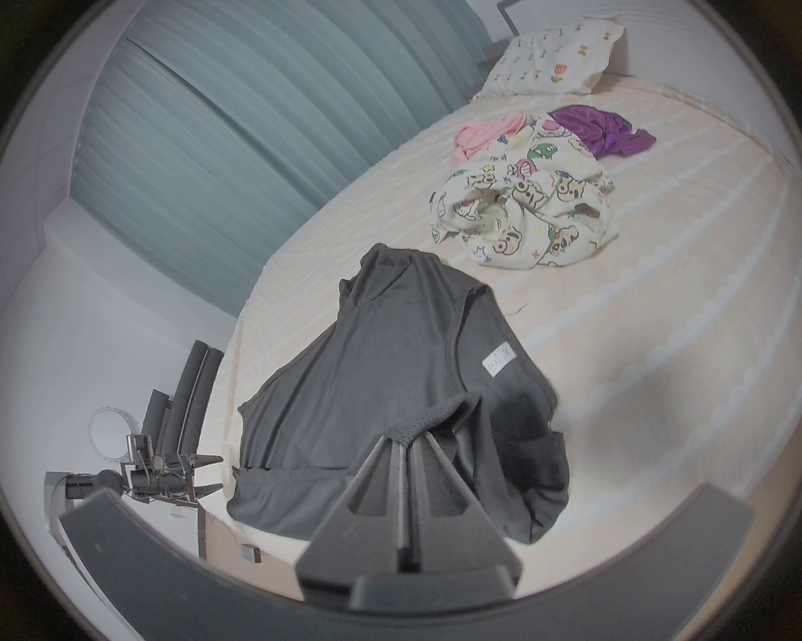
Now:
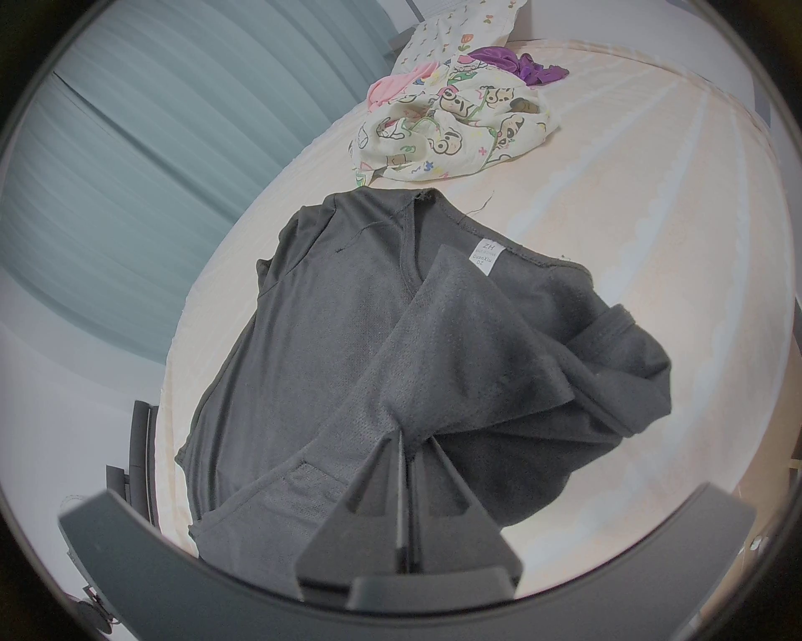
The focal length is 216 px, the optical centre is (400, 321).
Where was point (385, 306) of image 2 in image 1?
[428, 367]
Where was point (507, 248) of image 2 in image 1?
[517, 357]
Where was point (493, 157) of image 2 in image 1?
[544, 261]
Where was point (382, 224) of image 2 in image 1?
[442, 299]
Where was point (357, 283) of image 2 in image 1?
[414, 340]
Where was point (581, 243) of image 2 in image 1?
[570, 370]
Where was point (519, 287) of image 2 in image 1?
[512, 389]
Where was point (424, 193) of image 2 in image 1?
[477, 288]
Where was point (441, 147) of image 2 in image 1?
[501, 247]
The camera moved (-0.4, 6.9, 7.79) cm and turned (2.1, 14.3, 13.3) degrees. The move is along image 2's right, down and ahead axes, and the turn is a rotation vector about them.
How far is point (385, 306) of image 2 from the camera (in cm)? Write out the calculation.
Same point in image 1: (428, 367)
Lens distortion: small
Corrected for the turn = (428, 367) rotated by (-2.1, -14.3, -13.3) degrees = (385, 373)
Shift in y = 373 - 306 = 67 px
Pixels from centre = 373 - 321 = 52 px
Depth = (focal length * move down - pixels from centre * move ahead) / shift = (216 * 6.9 - 52 * 7.79) / 67 = (1490.4 - 405.08) / 67 = 1085.32 / 67 = 16.2 cm
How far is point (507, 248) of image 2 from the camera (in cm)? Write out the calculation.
Same point in image 1: (517, 357)
Lens distortion: too large to triangulate
Estimated depth ≈ 13.1 cm
